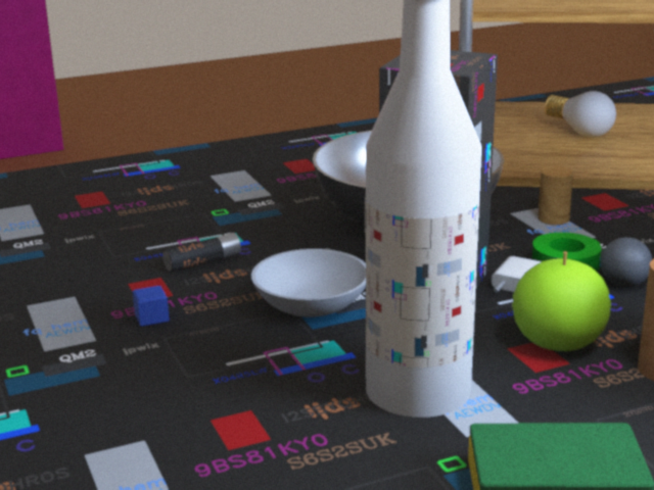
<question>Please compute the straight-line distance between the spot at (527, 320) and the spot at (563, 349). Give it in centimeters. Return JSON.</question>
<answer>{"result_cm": 3.7}</answer>
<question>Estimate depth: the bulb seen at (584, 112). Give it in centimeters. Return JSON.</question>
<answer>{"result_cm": 124.5}</answer>
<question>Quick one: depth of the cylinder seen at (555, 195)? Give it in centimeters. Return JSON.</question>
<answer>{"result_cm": 104.5}</answer>
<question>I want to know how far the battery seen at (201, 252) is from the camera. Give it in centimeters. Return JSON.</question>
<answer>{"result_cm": 97.6}</answer>
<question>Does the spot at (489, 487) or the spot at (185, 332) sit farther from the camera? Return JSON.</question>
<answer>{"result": "spot at (185, 332)"}</answer>
